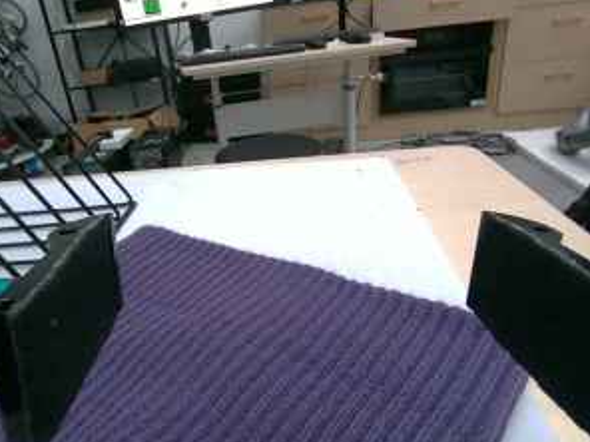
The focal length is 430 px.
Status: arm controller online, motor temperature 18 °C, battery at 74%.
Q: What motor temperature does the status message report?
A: 18 °C
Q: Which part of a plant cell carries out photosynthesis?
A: The chloroplast
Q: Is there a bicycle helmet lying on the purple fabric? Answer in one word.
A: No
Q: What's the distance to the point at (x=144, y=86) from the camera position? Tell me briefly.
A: Looks like 10.4 ft.
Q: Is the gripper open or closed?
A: The gripper is open.
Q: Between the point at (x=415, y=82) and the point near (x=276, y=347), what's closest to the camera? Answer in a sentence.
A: The point near (x=276, y=347) is closer.
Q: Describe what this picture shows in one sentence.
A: A purple ribbed knitted cloth lies on a white-topped table between two black gripper fingers, with a black wire rack on the left and a desk, shelves and wooden cabinets in the background.
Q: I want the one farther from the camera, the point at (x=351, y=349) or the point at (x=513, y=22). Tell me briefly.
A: The point at (x=513, y=22), I'd say.
